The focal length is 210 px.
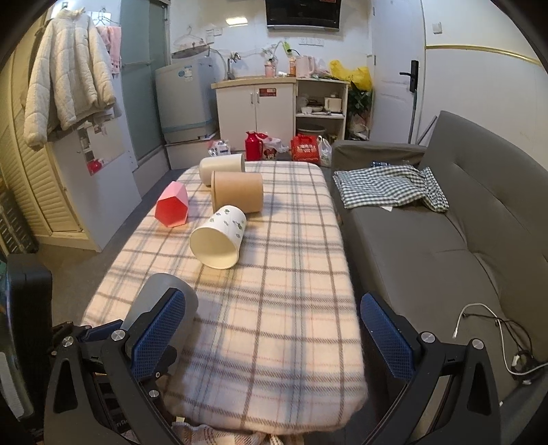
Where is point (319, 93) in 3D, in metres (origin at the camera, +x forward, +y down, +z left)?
(1.768, -1.361, -0.450)

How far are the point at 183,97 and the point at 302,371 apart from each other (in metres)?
2.075

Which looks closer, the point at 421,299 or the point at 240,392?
the point at 240,392

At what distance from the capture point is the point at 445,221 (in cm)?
68.9

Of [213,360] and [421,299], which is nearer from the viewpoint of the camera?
[213,360]

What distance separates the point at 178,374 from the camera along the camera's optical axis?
0.175 metres

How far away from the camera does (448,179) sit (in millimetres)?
710

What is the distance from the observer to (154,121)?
1.601 m

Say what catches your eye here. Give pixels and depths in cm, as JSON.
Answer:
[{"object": "sofa", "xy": [445, 240], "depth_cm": 60.7}]

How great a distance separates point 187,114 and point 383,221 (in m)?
1.841

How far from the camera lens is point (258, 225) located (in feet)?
1.235

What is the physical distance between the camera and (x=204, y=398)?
0.156 meters

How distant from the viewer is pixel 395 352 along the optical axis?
0.217 ft

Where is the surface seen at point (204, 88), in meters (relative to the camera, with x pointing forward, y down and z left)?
(1.550, -1.304, 0.637)

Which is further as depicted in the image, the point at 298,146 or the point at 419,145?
the point at 298,146

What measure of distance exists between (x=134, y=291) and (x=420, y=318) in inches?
24.37

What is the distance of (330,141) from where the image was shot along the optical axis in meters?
2.006

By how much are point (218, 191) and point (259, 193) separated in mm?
70
